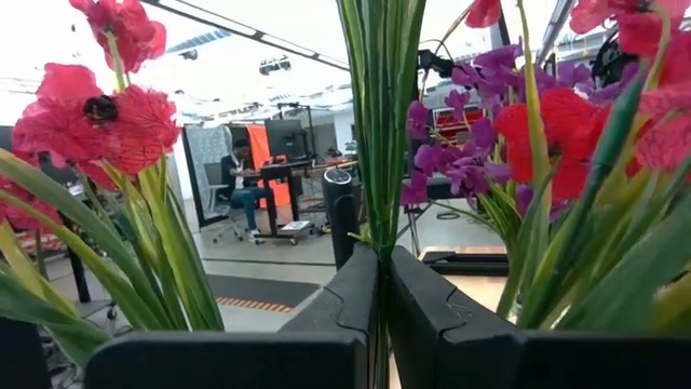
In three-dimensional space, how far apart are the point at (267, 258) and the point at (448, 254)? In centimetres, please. Roughly 326.3 centimetres.
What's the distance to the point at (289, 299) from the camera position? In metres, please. Roughly 2.680 metres.
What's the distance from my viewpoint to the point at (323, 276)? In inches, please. Roughly 120.9 inches.
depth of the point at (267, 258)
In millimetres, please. Roughly 3764 millimetres.
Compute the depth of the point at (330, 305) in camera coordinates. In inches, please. Roughly 2.6 inches.
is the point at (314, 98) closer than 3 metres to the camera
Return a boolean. False
